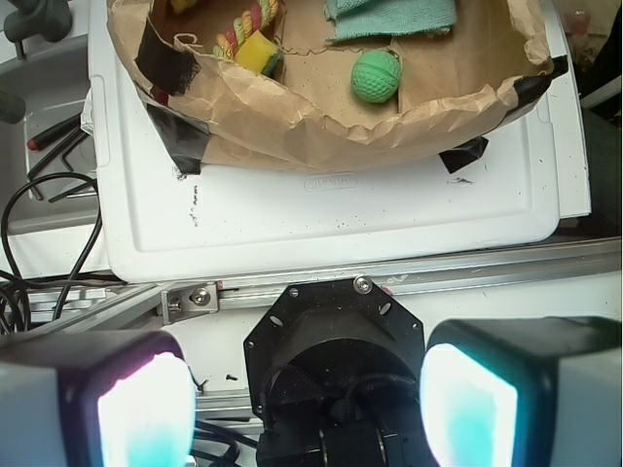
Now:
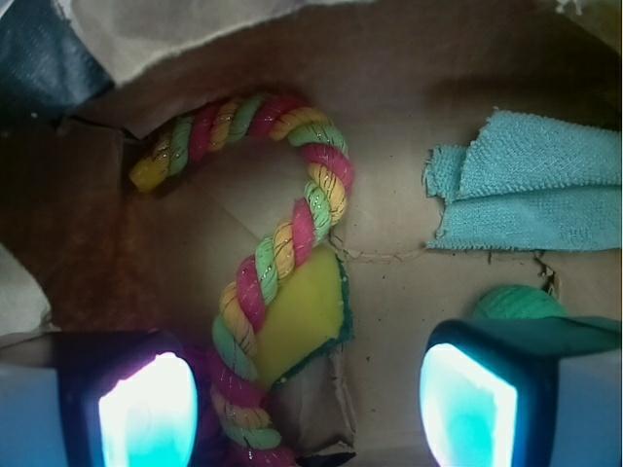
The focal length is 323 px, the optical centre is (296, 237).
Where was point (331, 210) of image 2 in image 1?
[269, 5]
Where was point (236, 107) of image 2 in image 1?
out of view
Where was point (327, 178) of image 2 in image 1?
out of view
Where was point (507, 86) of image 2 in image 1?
out of view
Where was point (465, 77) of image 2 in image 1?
out of view
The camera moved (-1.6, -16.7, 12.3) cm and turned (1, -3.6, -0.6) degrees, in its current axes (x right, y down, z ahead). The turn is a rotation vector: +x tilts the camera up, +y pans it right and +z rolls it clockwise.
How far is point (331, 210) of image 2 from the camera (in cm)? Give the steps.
Same point in image 1: (269, 5)
Lens distortion: too large to triangulate
Depth by eye ≈ 12.7 cm
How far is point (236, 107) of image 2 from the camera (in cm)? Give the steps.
Same point in image 1: out of view, so can't triangulate
Depth by eye ≈ 13.7 cm
